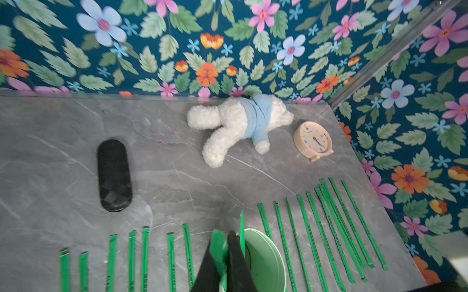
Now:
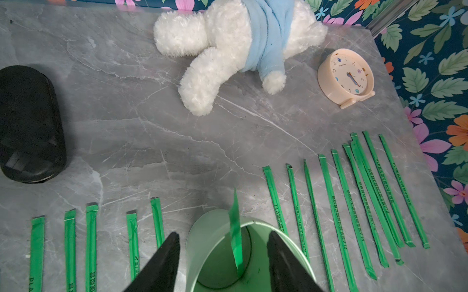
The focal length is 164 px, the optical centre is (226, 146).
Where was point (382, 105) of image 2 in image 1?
[342, 158]
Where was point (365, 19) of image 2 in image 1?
[326, 98]
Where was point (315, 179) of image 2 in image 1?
[295, 212]
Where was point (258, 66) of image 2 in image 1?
[252, 137]
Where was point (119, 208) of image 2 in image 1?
[162, 230]
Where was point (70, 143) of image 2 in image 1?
[133, 186]
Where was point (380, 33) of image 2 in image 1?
[338, 106]
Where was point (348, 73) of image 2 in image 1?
[313, 137]
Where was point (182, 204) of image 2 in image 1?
[203, 229]
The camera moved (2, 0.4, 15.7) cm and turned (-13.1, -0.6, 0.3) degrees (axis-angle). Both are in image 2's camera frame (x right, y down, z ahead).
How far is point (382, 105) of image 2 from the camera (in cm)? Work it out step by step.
Match in image 1: (342, 158)
Lens distortion: small
With the camera's turn undone = (342, 158) rotated by (13.1, 0.6, -0.3) degrees = (346, 120)
Shift in x = 346 − 382 = -36 px
Pixels from centre = 346 − 226 = 120 px
Depth = (focal length × move right − pixels from centre × move ahead) ÷ shift = (164 × 2 − 120 × 15.7) ÷ (-36) = (328 − 1884) ÷ (-36) = -1556 ÷ (-36) = 43.2 cm
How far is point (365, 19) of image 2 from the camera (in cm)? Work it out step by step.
Match in image 1: (326, 98)
Lens distortion: small, but non-square pixels can throw off triangulation
Depth by eye ≈ 50.5 cm
